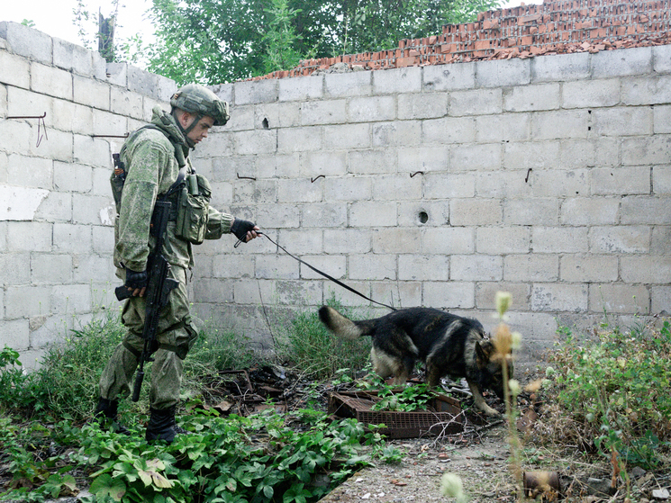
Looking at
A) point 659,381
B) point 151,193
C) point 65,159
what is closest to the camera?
point 659,381

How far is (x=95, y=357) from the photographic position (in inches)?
177

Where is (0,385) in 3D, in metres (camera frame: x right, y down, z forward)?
(-2.34, 0.94, 4.17)

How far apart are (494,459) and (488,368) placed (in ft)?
2.72

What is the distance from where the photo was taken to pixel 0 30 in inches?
181

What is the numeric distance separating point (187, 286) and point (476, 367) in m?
3.60

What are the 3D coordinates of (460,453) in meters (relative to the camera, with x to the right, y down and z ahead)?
(0.70, 1.13, 3.33)

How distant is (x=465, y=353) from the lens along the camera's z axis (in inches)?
161

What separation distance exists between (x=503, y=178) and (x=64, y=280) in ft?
13.0

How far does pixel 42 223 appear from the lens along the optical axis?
490 cm

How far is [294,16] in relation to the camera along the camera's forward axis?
12.7 m

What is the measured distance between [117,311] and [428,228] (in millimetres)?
2988

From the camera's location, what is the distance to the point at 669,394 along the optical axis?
286 centimetres

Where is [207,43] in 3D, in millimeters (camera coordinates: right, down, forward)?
(-2845, -4628, 13283)

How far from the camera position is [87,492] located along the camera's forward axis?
2.87 meters

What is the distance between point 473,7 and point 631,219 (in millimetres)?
10189

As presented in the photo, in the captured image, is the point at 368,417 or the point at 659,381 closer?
the point at 659,381

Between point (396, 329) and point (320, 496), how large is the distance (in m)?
1.69

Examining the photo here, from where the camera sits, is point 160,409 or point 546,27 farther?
point 546,27

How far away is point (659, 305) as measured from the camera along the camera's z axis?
16.3 feet

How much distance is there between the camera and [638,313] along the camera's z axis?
16.5 feet

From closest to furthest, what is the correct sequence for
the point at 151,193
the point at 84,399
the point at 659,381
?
1. the point at 659,381
2. the point at 151,193
3. the point at 84,399
